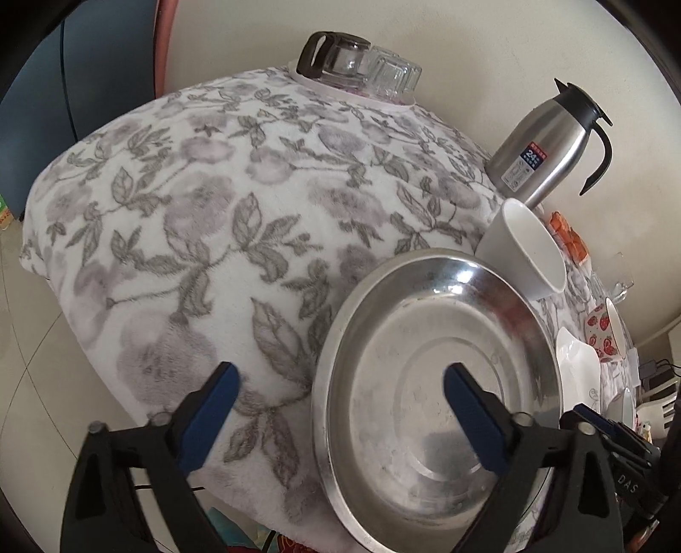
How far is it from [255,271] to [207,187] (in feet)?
0.315

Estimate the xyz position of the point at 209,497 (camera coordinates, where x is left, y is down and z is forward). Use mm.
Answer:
(72, 114, 98)

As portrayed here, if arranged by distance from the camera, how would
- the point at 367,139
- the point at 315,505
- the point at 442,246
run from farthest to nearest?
1. the point at 367,139
2. the point at 442,246
3. the point at 315,505

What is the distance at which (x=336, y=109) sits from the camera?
325 mm

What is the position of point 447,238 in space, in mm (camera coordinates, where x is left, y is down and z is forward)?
(-112, -56, 250)

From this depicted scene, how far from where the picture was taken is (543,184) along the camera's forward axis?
318 mm

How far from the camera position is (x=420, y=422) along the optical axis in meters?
0.157

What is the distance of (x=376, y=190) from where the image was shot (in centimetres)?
25.0

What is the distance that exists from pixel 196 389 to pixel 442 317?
0.185 metres

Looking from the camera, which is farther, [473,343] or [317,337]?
[473,343]

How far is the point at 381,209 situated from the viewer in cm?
23.7

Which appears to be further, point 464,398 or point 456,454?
point 456,454

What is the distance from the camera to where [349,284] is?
0.189m

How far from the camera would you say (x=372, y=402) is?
0.155 meters

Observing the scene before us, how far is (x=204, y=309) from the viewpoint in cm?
14.9

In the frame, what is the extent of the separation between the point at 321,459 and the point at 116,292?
0.543ft
